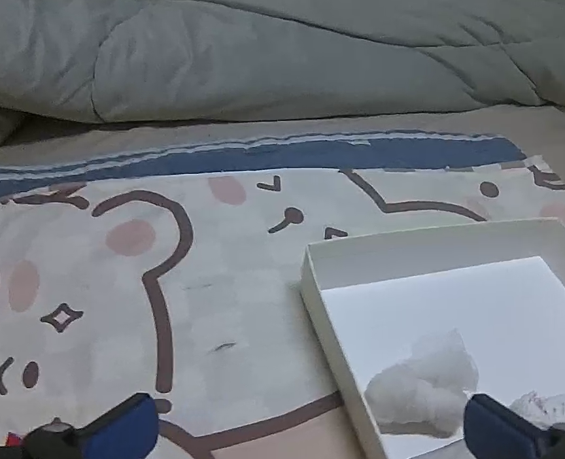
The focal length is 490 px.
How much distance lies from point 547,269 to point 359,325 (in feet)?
0.742

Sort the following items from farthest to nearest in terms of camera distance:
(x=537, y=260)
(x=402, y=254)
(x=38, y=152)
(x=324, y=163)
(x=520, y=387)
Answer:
(x=38, y=152) → (x=324, y=163) → (x=537, y=260) → (x=402, y=254) → (x=520, y=387)

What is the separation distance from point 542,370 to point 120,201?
0.409m

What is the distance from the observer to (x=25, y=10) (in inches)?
20.84

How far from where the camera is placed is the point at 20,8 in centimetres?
52.7

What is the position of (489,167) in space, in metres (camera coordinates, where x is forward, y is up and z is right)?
(0.566, 0.081, 0.255)

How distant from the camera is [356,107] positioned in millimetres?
669

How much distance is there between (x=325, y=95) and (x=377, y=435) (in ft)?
1.623

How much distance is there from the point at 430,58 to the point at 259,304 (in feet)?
1.651

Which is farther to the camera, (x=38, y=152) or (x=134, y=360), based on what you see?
(x=38, y=152)

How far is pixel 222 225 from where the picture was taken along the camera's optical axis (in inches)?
17.37

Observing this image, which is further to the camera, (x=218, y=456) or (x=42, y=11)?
(x=42, y=11)

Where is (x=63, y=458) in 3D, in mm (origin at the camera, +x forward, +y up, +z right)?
(82, -44, -44)

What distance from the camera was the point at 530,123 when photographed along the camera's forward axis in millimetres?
732

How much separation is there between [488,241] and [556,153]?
353 mm

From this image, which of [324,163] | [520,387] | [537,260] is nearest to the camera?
[520,387]

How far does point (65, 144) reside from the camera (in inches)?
23.48

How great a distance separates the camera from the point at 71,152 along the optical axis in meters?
0.582

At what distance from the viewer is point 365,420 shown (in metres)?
0.277

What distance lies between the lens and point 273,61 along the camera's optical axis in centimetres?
62.8

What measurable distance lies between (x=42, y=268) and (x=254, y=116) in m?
0.355

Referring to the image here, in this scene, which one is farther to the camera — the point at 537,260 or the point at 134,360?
the point at 537,260

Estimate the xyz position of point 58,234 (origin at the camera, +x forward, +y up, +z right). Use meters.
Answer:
(0.419, 0.000, -0.207)
